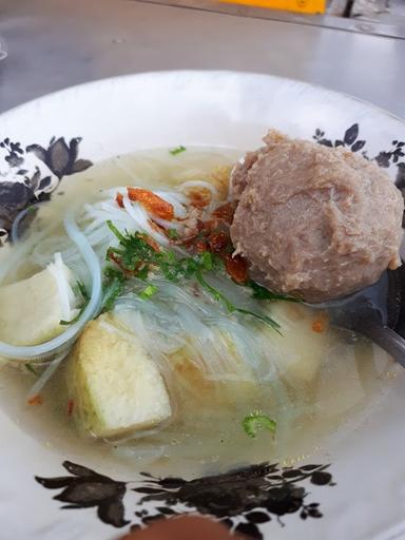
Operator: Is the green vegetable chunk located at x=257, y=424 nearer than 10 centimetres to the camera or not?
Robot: no
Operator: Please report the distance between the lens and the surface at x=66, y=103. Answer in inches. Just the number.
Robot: 12.8
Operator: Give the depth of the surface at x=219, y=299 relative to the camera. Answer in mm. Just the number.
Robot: 287
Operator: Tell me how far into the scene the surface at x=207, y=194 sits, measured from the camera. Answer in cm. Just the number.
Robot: 32.8
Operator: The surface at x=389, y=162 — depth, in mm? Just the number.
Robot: 310
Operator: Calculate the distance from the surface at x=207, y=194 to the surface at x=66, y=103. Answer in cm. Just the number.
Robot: 6.6
